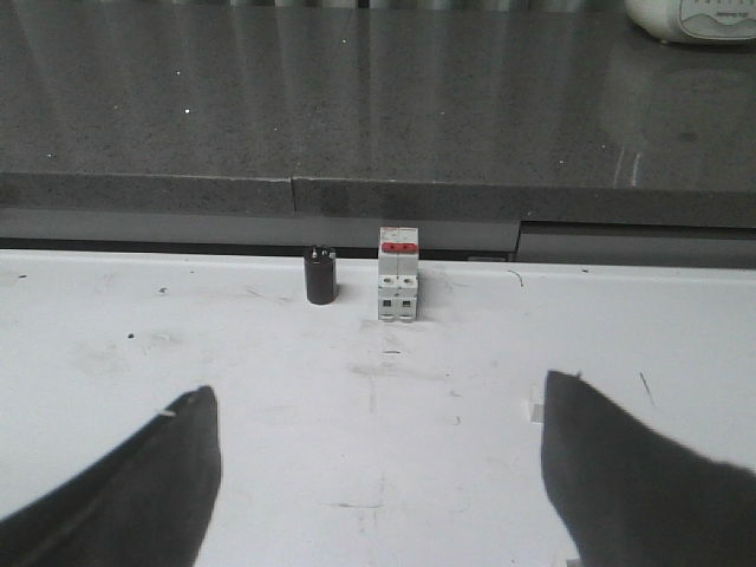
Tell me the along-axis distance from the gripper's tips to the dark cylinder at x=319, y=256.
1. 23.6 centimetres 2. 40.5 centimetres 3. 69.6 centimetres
2. 40.5 centimetres
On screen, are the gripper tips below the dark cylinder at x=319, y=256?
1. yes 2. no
1. yes
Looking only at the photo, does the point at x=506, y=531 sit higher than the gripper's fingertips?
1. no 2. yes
1. no
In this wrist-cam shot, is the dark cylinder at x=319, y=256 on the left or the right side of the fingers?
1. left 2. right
1. left
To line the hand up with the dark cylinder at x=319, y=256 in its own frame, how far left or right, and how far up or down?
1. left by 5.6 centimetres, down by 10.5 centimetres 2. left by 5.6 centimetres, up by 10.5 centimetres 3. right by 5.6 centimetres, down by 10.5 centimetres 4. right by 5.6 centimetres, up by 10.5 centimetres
1. left by 5.6 centimetres, down by 10.5 centimetres
